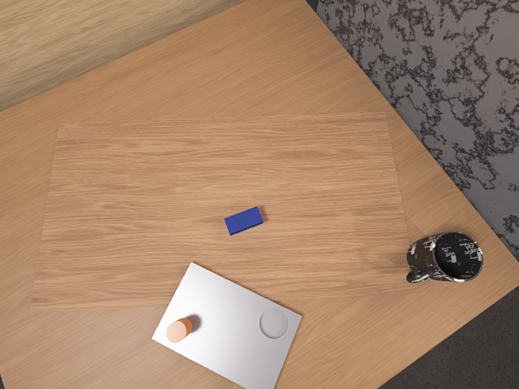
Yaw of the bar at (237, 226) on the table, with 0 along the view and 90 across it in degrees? 68 degrees.
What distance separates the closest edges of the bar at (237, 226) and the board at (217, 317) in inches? 3 in.
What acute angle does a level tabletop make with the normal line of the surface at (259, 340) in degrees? 90 degrees.
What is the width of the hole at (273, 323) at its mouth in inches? 2 in.
